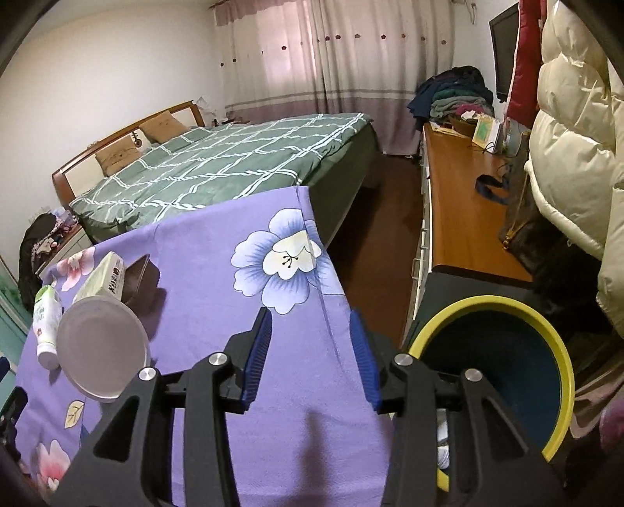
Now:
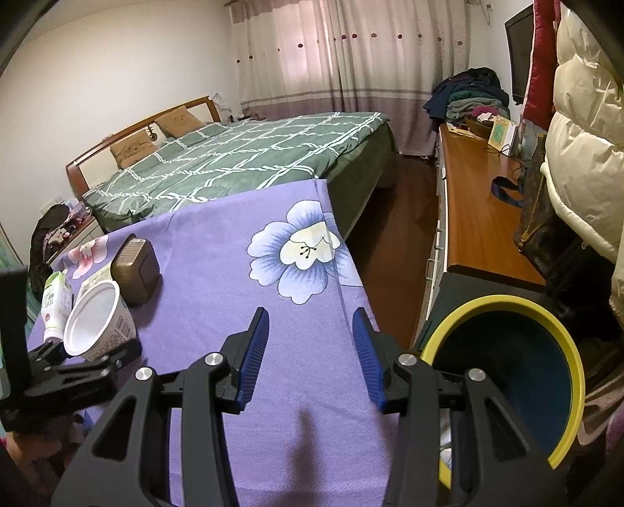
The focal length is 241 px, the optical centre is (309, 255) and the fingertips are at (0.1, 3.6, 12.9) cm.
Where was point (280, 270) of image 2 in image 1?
[263, 280]
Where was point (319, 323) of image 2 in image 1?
[304, 332]
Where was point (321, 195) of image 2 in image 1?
[303, 202]
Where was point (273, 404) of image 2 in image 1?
[265, 412]
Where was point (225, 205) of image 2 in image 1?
[209, 215]
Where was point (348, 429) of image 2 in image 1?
[339, 434]
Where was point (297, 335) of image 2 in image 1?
[284, 344]
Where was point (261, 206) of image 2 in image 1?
[244, 215]
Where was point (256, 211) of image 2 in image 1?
[239, 221]
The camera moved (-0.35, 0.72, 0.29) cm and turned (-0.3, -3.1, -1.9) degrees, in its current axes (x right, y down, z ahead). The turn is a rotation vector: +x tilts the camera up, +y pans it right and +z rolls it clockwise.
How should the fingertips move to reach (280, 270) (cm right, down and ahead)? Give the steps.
Same point in image 1: (263, 280)
Lens distortion: small
Corrected for the turn = (263, 280) rotated by (0.3, 3.1, 1.9) degrees = (276, 277)
Disparity in y = 277 - 270 = 7 px, too small to triangulate
Depth by eye ≈ 23.3 cm
Right of the camera = (x - centre x) · depth / focal length = (280 - 309) · 23.3 / 241 = -2.8 cm
Down from the camera = (y - centre y) · depth / focal length = (270 - 255) · 23.3 / 241 = 1.5 cm
Offset = (right, down, depth) - fingertips = (-2.8, 1.5, 23.3) - (0.1, 3.6, 12.9) = (-2.9, -2.1, 10.4) cm
Between the fingers? no
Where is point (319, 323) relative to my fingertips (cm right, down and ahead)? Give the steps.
Same point in image 1: (304, 332)
Lens distortion: small
Corrected for the turn = (304, 332) rotated by (0.3, 3.1, 1.9) degrees = (315, 331)
Disparity in y = 331 - 323 = 8 px, too small to triangulate
Depth by eye ≈ 18.1 cm
Right of the camera ≈ 0.7 cm
Down from the camera ≈ 5.3 cm
Offset = (right, down, depth) - fingertips = (0.7, 5.3, 18.1) - (0.1, 3.6, 12.9) = (0.6, 1.7, 5.2) cm
Between the fingers? no
